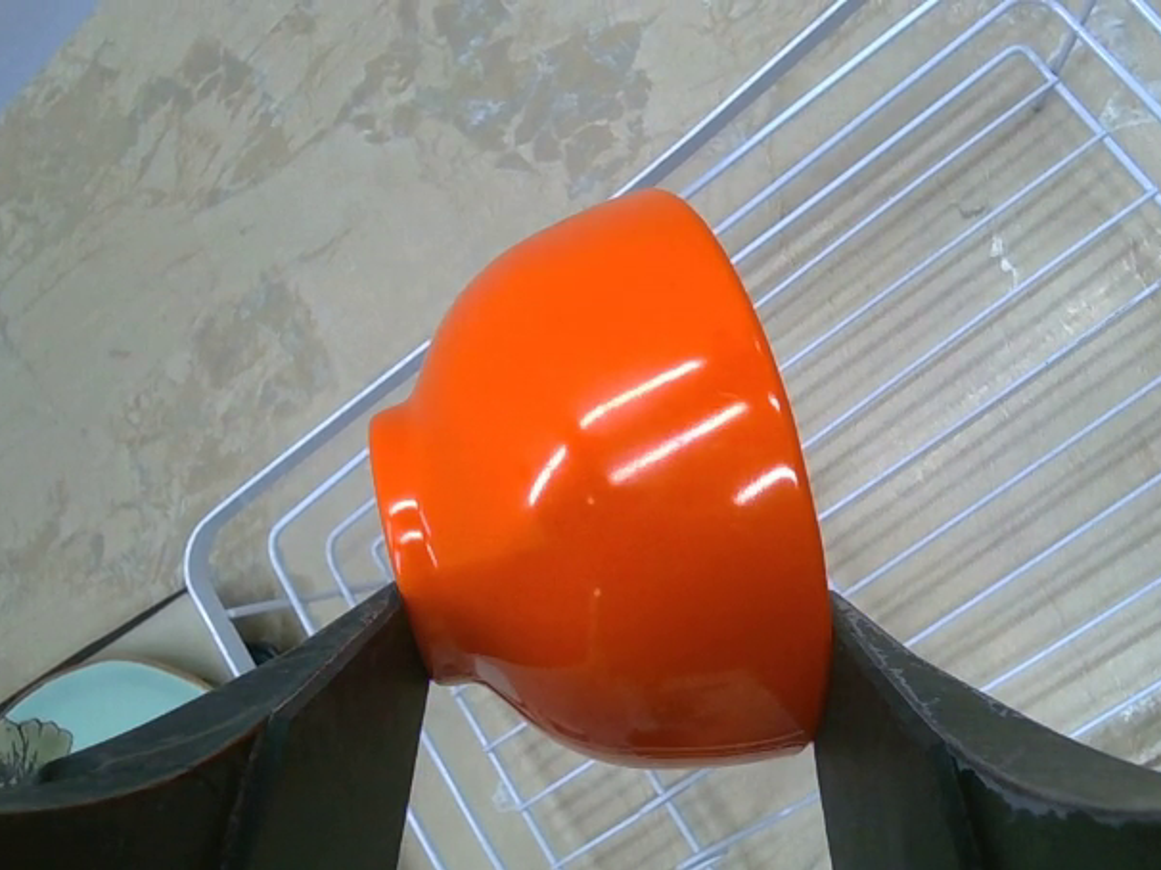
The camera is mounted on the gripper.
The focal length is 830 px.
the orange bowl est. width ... 6.4 cm
